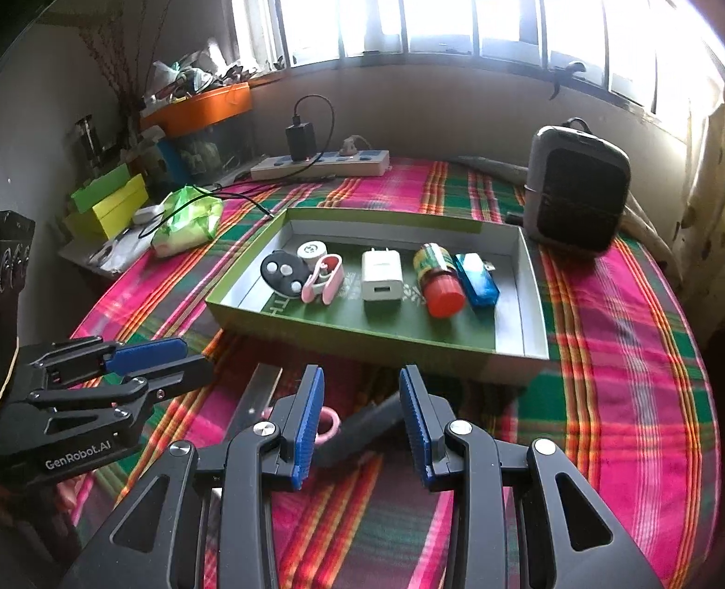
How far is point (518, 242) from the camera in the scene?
0.761 feet

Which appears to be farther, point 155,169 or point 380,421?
point 155,169

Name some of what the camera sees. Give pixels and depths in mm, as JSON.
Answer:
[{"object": "black oval fob", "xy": [284, 274], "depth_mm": 225}, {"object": "dark matte bar", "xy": [366, 432], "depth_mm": 129}, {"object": "pink curved clip", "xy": [324, 278], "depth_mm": 235}, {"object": "shallow cardboard tray", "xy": [361, 337], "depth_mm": 165}, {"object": "glossy white boxy charger", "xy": [382, 281], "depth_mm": 216}, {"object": "red-capped cylindrical bottle", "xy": [438, 281], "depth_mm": 198}]

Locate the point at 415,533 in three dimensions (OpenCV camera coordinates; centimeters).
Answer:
(2.8, 12.3, 10.7)

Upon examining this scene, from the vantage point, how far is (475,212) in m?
0.330

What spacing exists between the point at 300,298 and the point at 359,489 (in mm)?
157

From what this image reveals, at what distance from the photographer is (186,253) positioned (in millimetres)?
325

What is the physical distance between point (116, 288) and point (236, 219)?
0.210 m

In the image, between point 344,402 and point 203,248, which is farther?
point 203,248

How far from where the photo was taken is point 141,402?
91 millimetres

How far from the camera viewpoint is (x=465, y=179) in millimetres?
414

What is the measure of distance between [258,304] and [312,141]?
0.369m

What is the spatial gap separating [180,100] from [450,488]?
0.704 meters

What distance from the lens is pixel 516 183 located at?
0.390 m

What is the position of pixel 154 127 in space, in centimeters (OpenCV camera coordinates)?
(-46.4, -38.1, 43.2)

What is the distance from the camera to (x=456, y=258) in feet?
0.779

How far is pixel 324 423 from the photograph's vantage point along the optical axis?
0.147m

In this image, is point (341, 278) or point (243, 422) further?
point (341, 278)
